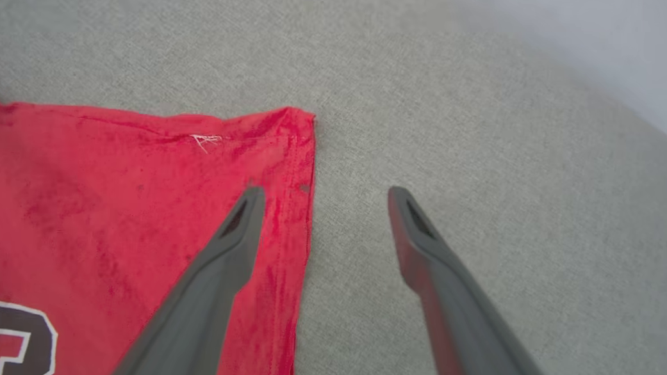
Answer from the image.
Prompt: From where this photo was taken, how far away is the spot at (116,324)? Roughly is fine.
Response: 0.18 meters

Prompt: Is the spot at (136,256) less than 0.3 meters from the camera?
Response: yes

